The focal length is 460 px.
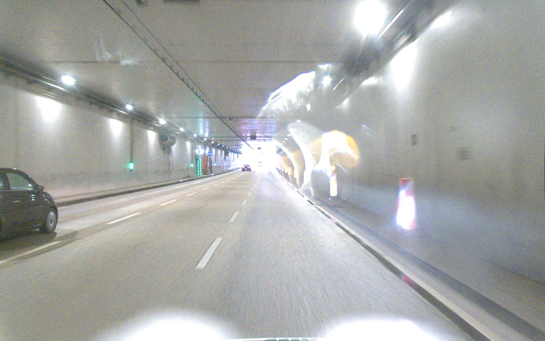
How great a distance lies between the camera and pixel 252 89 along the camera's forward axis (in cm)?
2306

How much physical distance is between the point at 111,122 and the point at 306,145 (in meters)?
18.3

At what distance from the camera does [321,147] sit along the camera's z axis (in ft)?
95.9

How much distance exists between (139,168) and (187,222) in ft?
70.5

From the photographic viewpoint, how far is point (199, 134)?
55.7 m

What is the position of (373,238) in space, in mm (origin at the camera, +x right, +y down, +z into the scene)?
(2148, 1493, 10149)

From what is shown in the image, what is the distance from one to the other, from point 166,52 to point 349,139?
8095 mm

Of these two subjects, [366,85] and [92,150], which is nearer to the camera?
[366,85]

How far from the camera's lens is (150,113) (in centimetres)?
3253

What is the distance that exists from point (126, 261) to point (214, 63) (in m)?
11.1

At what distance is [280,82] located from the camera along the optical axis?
21.2m

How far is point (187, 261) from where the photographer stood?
7.48 m

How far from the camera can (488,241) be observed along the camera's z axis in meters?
7.07

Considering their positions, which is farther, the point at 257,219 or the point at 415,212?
the point at 257,219

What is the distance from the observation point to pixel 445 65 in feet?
29.1

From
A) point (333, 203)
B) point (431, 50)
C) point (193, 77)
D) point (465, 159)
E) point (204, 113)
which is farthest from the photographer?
point (204, 113)

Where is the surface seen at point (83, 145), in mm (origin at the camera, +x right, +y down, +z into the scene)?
(-9548, -1042, 22599)

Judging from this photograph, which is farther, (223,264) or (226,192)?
(226,192)

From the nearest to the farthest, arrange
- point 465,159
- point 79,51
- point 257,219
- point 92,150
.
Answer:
point 465,159 → point 257,219 → point 79,51 → point 92,150

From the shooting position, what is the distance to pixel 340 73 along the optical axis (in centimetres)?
1915

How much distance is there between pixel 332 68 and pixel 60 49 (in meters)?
9.84

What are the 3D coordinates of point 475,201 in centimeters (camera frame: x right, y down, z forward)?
(329, 53, 758)

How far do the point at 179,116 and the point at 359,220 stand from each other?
24.8 metres
